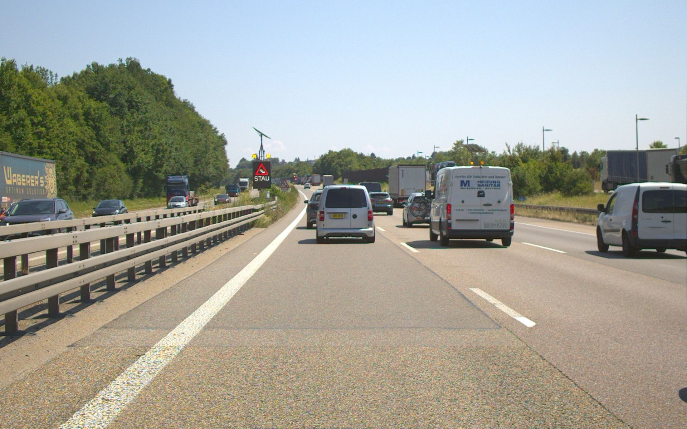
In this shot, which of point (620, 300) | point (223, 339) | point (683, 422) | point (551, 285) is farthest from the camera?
point (551, 285)

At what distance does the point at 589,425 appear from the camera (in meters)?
8.16

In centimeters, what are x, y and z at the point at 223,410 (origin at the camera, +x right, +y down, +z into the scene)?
(-83, 141, 865)

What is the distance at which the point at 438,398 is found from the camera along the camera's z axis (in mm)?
9220

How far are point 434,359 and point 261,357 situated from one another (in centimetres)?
162

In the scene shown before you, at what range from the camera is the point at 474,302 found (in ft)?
56.8

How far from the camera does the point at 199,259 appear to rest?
28173 mm

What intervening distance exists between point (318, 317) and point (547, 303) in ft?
12.2

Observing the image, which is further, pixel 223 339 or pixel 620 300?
pixel 620 300

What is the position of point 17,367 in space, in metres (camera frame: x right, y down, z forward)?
(-2.83, 1.37, 10.74)

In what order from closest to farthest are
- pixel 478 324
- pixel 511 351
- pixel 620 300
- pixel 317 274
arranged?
pixel 511 351 → pixel 478 324 → pixel 620 300 → pixel 317 274

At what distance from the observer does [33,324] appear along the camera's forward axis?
14.0 m

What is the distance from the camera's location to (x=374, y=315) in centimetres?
1527

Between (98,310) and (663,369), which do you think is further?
(98,310)

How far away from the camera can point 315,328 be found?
13839mm

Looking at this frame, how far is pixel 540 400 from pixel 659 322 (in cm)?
592

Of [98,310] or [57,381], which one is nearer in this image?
[57,381]

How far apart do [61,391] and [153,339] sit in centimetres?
346

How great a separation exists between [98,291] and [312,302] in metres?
2.94

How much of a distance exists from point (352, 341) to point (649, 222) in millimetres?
17146

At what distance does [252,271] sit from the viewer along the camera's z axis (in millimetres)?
23738

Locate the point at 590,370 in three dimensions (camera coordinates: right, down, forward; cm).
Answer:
(215, 138, 1060)

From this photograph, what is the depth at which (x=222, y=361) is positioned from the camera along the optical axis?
11159mm
